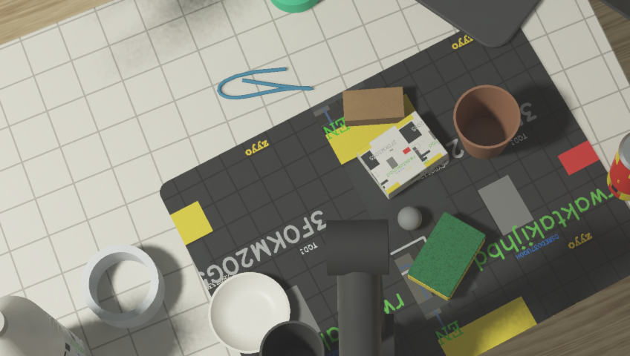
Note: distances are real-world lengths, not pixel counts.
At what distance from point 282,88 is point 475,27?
25.7 cm

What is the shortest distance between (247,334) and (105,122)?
33.6cm

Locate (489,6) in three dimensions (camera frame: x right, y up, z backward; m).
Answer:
(0.222, 0.219, -2.013)

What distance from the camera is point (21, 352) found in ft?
5.524

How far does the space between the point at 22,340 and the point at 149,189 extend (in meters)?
0.366

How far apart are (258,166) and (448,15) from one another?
0.311 meters

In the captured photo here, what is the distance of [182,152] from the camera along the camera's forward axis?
2.002 m

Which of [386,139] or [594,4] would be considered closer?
[386,139]

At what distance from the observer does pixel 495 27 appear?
2.005 m

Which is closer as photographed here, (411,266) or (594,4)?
(411,266)

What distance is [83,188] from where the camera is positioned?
1.998 m

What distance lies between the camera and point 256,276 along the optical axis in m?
1.932

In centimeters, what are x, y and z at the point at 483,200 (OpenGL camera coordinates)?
(20.8, -2.8, -195.6)

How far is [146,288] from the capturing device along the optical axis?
6.421 feet

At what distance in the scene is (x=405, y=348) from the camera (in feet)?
6.277

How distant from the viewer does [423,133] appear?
1956mm
